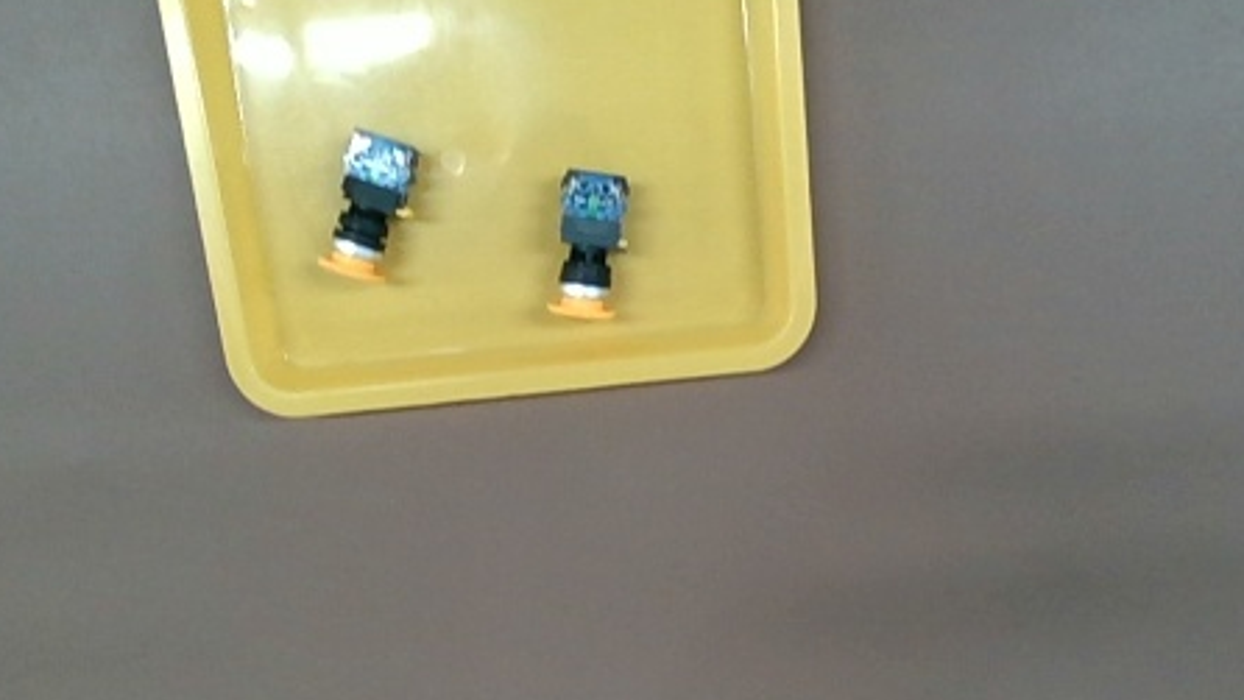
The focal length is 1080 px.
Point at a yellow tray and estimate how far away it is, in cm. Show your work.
Location: (528, 34)
Opposite edges: (194, 172), (802, 110)
Span in the image = sqrt((802 - 194)^2 + (172 - 110)^2) = 611 px
Actual span ≈ 33.3 cm
Depth = focal length * actual span / span in the image = 1080 * 33.3 / 611 = 58.9 cm
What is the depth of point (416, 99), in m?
0.602
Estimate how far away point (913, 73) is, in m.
0.599
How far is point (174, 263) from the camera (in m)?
0.621
